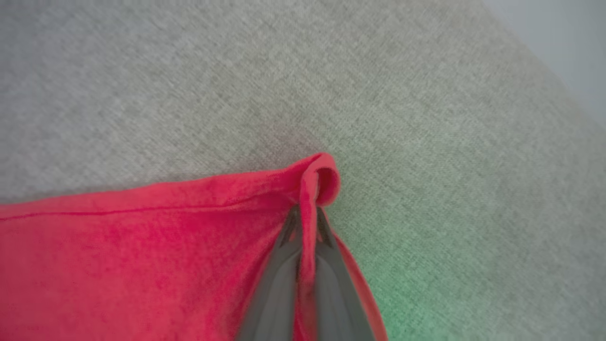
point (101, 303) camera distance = 9 cm.
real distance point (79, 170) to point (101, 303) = 6 cm.
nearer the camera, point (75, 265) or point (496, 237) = Point (75, 265).
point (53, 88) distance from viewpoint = 9 cm.
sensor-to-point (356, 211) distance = 11 cm.
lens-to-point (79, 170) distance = 10 cm.
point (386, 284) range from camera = 11 cm.
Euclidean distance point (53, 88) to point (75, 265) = 8 cm.
